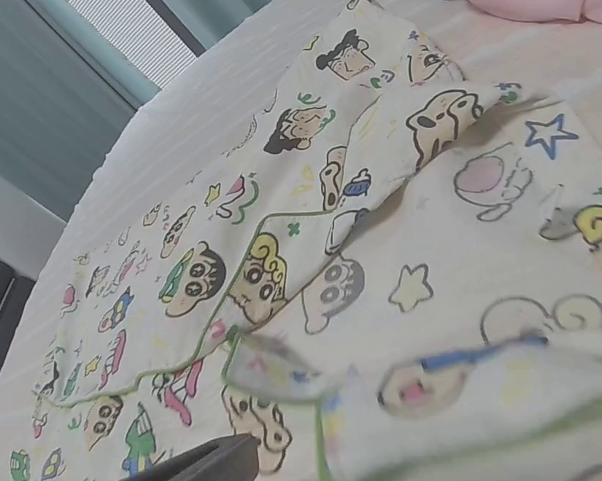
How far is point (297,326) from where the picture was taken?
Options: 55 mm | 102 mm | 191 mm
191 mm
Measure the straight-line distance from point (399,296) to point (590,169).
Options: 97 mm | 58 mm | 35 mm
97 mm
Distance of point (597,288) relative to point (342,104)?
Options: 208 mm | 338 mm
208 mm
